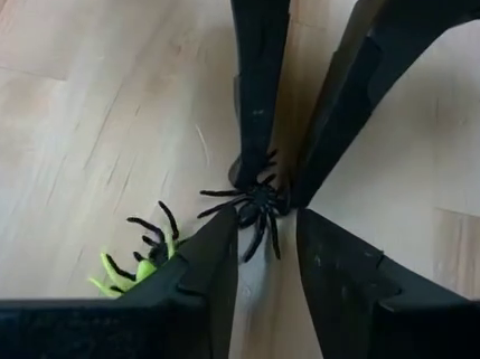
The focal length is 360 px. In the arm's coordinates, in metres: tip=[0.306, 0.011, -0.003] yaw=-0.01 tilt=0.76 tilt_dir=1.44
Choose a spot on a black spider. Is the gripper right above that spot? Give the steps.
Black spider: at (254, 206)
Going straight down, the gripper lands at: (267, 226)
Error right in the picture ≈ -0.004 m
Error up in the picture ≈ 0.007 m
Picture right, in the arm's axes = (cos(yaw), sin(yaw)) = (cos(-0.01), sin(-0.01)) = (1.000, -0.010)
Picture up, in the arm's axes = (-sin(yaw), cos(yaw)) = (0.010, 1.000)
Move = error right * picture right + error up * picture up = -0.004 * (1.000, -0.010) + 0.007 * (0.010, 1.000) = (-0.004, 0.007) m
New position = tip + move = (0.306, 0.011) + (-0.004, 0.007) = (0.302, 0.018) m
Distance to move = sqrt((-0.004)^2 + 0.007^2) = 0.008 m
Lined up (within 0.02 m)? 0.008 < 0.02, so yes
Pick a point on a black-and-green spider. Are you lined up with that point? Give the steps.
Black-and-green spider: at (138, 256)
Going straight down, the gripper lands at: (267, 226)
Error right in the picture ≈ -0.039 m
Error up in the picture ≈ -0.009 m
Picture right, in the arm's axes = (cos(yaw), sin(yaw)) = (cos(-0.01), sin(-0.01)) = (1.000, -0.010)
Picture up, in the arm's axes = (-sin(yaw), cos(yaw)) = (0.010, 1.000)
Move = error right * picture right + error up * picture up = -0.039 * (1.000, -0.010) + (-0.009) * (0.010, 1.000) = (-0.039, -0.009) m
New position = tip + move = (0.306, 0.011) + (-0.039, -0.009) = (0.267, 0.002) m
Distance to move = sqrt((-0.039)^2 + (-0.009)^2) = 0.040 m
Lined up (within 0.02 m)? 0.040 >= 0.02, so no
